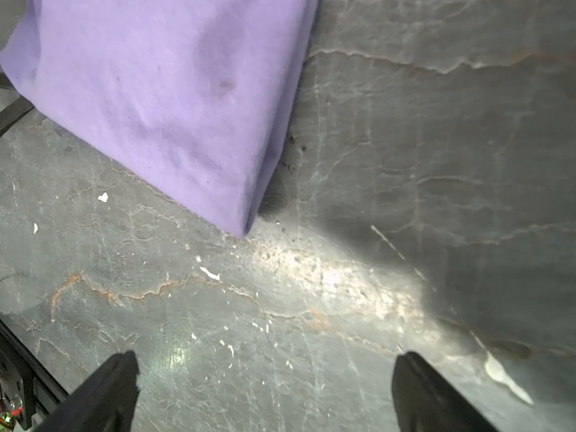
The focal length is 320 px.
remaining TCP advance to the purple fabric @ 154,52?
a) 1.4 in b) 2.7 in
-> b
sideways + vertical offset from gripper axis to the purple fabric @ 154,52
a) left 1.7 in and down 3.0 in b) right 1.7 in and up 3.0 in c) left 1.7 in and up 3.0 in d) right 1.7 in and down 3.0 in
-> c
